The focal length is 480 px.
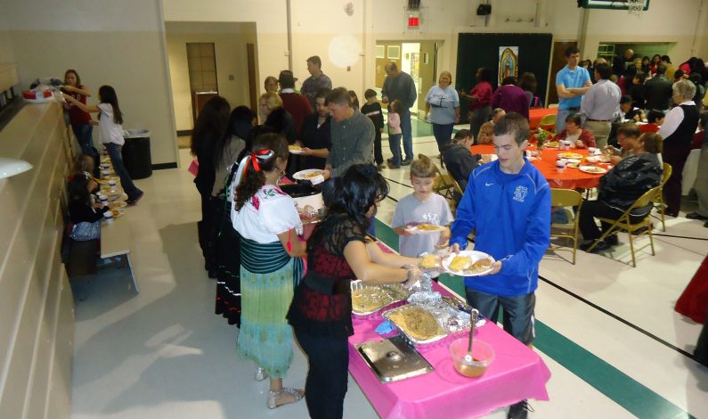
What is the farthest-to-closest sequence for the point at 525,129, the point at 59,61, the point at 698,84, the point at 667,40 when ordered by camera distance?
the point at 667,40 > the point at 698,84 > the point at 59,61 > the point at 525,129

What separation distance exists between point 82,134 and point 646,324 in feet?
26.6

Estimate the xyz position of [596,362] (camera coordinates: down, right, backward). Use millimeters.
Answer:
(1116, 1769, -3502)

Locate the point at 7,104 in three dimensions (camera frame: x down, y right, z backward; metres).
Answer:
(-1.35, -4.46, -6.17)

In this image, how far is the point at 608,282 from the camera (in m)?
4.70

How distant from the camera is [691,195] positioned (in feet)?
24.0

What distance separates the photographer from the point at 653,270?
4.93 meters

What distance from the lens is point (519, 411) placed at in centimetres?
293

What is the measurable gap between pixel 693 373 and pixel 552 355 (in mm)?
946

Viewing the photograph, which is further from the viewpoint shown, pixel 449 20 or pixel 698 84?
pixel 449 20

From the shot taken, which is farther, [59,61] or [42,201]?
[59,61]

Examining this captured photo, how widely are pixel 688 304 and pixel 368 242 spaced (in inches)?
130

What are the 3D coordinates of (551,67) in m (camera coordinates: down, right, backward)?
(-4.00, 5.56, -13.49)

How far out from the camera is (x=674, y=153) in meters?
6.38

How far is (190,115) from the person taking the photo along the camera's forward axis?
1180cm

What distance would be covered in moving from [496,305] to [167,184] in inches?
260

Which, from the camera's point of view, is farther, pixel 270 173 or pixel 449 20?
pixel 449 20

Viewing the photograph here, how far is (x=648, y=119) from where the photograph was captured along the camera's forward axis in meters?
8.27

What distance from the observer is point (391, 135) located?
8734 mm

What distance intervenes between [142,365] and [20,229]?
55.4 inches

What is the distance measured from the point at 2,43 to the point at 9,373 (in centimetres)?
672

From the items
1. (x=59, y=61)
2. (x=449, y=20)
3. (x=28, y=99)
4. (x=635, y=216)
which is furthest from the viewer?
(x=449, y=20)

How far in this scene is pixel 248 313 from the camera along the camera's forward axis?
295 centimetres
